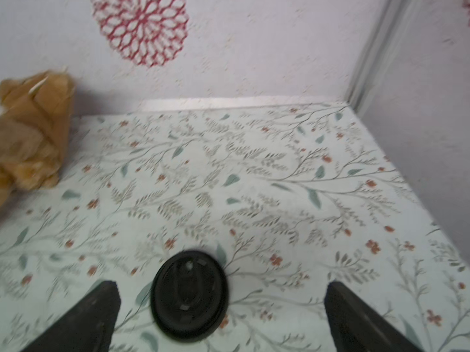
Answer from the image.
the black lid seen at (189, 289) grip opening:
8.7 cm
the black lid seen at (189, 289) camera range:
24.5 cm
